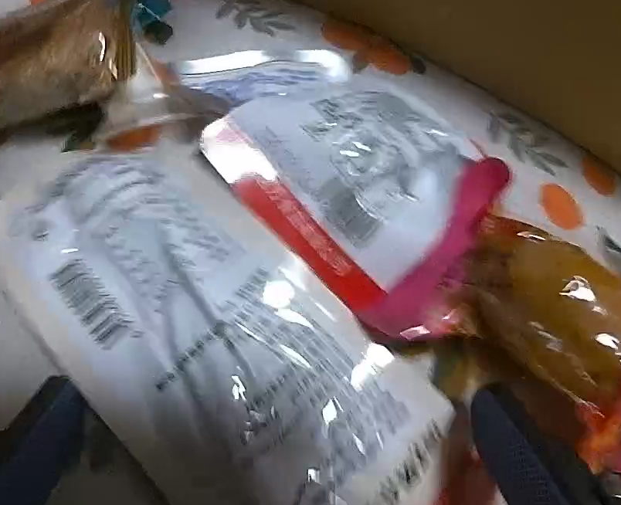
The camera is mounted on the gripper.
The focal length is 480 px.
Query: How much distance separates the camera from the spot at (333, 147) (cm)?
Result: 13.9
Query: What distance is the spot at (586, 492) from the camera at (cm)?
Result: 6.8
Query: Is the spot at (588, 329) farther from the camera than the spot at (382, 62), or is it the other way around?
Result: spot at (382, 62)
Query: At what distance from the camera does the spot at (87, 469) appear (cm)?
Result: 10.3
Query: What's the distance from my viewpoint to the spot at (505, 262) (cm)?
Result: 12.2
